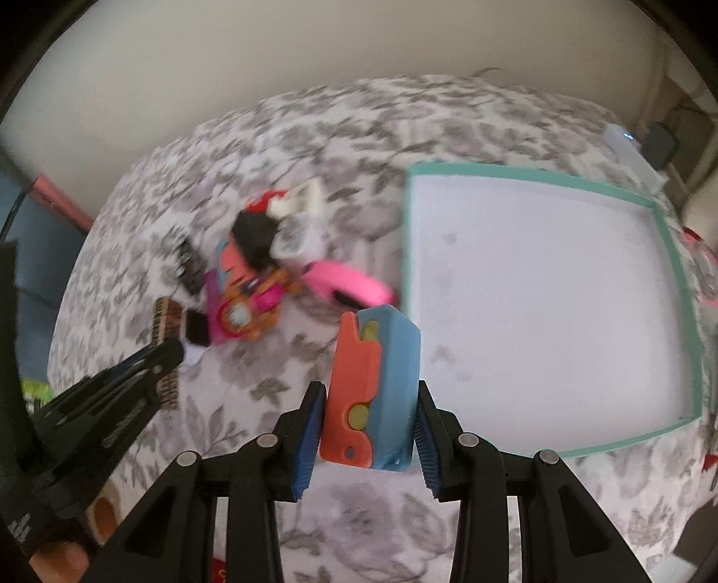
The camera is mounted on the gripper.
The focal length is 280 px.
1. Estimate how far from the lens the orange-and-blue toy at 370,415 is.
9.6 centimetres.
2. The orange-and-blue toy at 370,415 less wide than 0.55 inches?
No.
